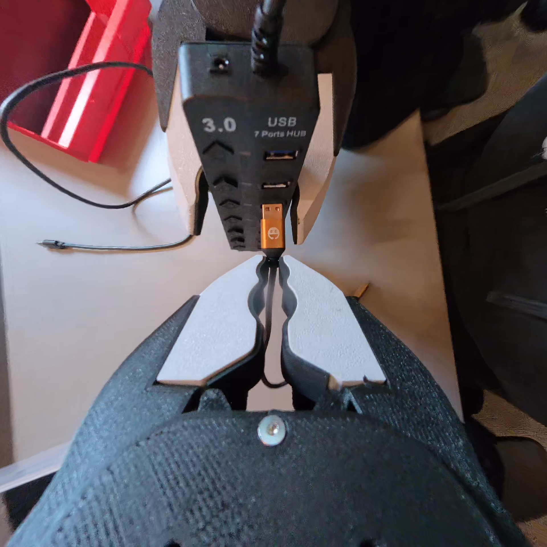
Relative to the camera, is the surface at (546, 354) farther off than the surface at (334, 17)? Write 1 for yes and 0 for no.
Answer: 1
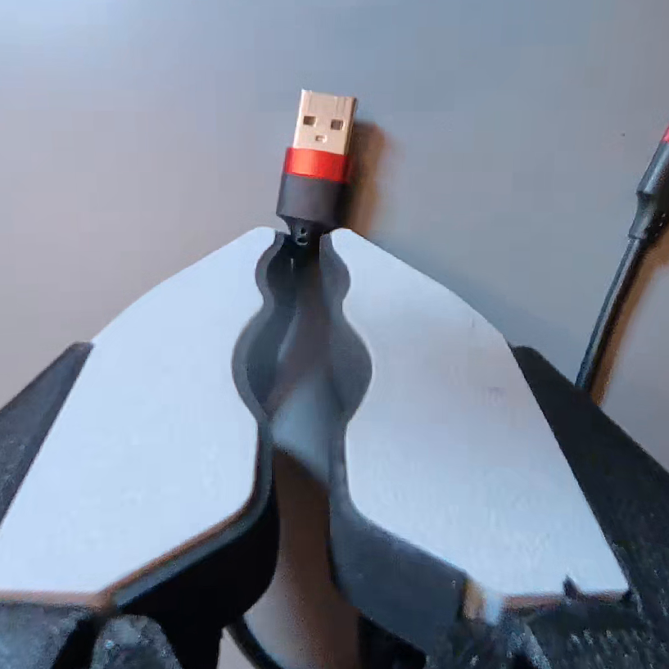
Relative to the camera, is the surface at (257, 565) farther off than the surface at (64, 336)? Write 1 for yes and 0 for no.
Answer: 0
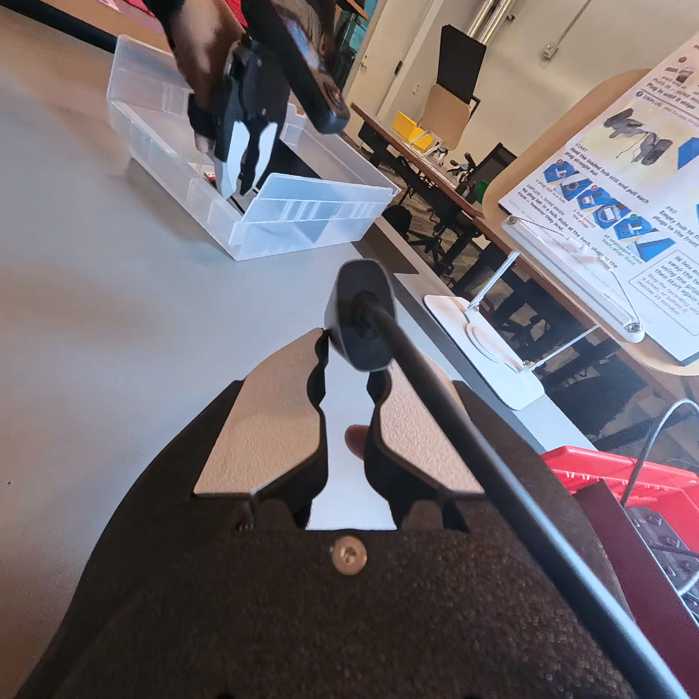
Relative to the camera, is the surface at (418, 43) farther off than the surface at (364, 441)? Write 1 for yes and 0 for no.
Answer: 1
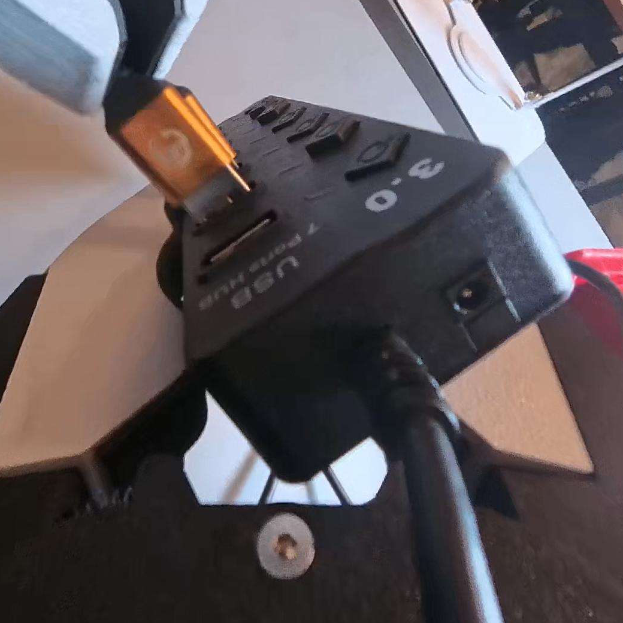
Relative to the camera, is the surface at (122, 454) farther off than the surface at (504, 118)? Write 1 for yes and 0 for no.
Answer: 0
